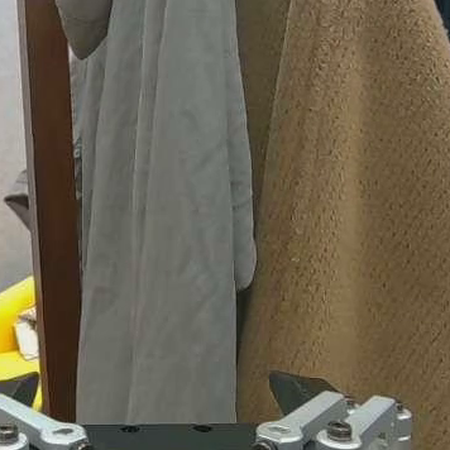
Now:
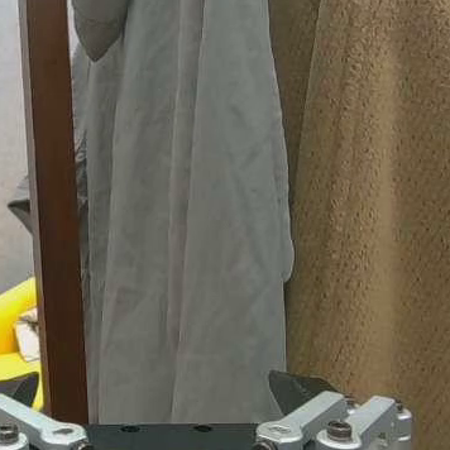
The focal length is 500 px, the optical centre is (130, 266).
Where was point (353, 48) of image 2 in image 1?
[319, 48]
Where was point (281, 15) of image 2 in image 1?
[252, 15]
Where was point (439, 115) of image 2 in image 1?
[407, 118]
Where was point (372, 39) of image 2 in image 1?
[339, 39]
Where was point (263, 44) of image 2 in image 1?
[225, 46]
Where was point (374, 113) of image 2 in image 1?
[341, 115]
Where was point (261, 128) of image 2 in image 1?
[220, 131]
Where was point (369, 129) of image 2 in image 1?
[336, 132]
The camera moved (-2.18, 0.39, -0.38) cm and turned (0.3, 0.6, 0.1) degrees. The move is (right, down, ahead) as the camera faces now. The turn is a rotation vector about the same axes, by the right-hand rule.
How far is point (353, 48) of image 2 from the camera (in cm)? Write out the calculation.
In image 1: (319, 48)
Lens distortion: small
Without the rotation = (319, 48) rotated by (-0.3, -0.6, -0.1) degrees = (312, 52)
Parallax in x = 312 - 353 = -41 px
Pixels from centre = 312 - 130 = 182 px
Depth = (focal length * move right - pixels from centre * move ahead) / parallax = (500 * (-2.18) - 182 * (-0.38)) / (-41) = (-1090 - (-69.16)) / (-41) = -1020.84 / (-41) = 24.9 cm
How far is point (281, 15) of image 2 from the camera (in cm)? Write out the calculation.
In image 1: (252, 15)
Lens distortion: small
Without the rotation = (252, 15) rotated by (-0.3, -0.6, -0.1) degrees = (246, 19)
Parallax in x = 246 - 281 = -35 px
Pixels from centre = 246 - 130 = 116 px
Depth = (focal length * move right - pixels from centre * move ahead) / parallax = (500 * (-2.18) - 116 * (-0.38)) / (-35) = (-1090 - (-44.08)) / (-35) = -1045.92 / (-35) = 29.9 cm
